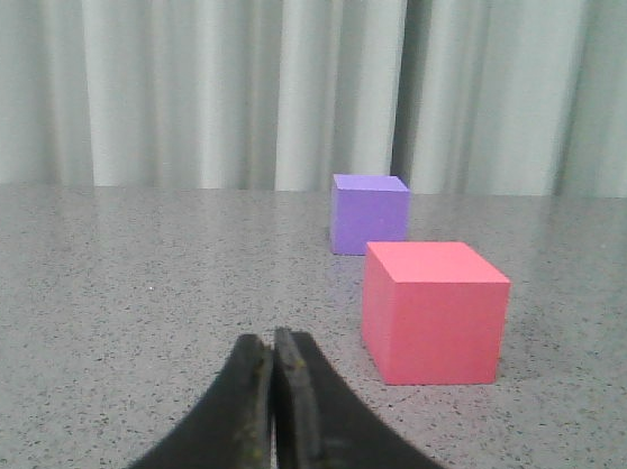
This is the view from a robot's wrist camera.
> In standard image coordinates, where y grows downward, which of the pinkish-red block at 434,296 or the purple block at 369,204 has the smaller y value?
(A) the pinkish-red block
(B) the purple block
(B)
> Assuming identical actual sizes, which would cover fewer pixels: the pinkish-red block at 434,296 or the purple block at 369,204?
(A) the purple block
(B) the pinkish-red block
(A)
